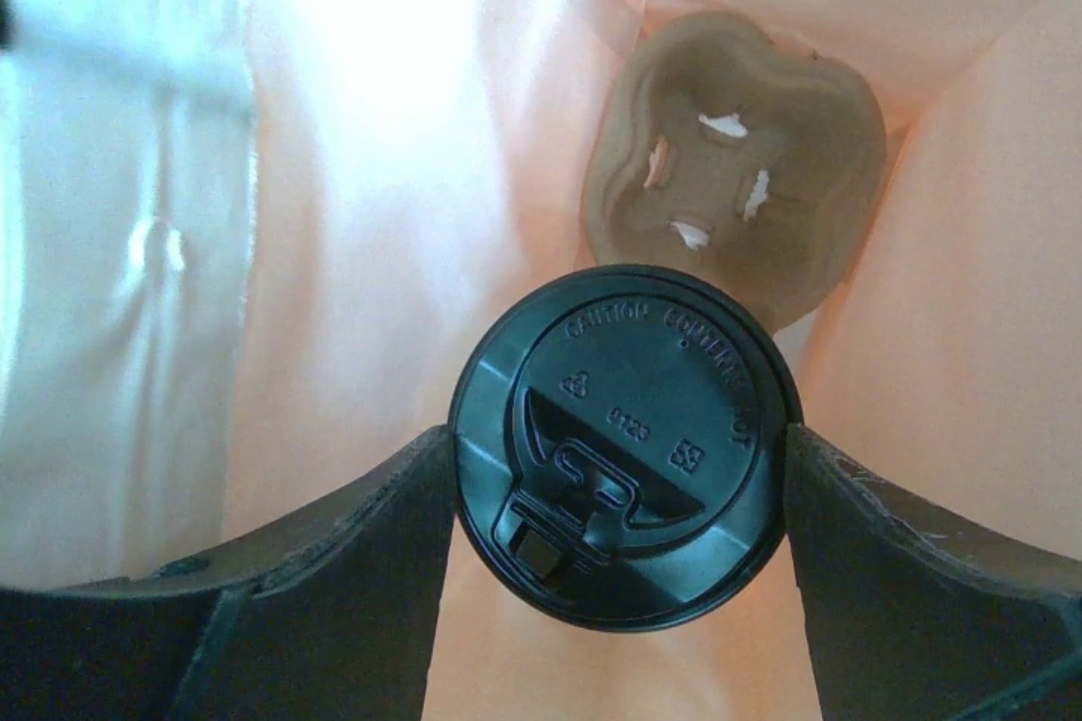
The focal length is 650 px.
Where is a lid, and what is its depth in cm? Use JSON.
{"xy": [624, 409], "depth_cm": 13.7}
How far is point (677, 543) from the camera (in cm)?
13.7
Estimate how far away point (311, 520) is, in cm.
9.1
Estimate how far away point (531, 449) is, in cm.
13.8
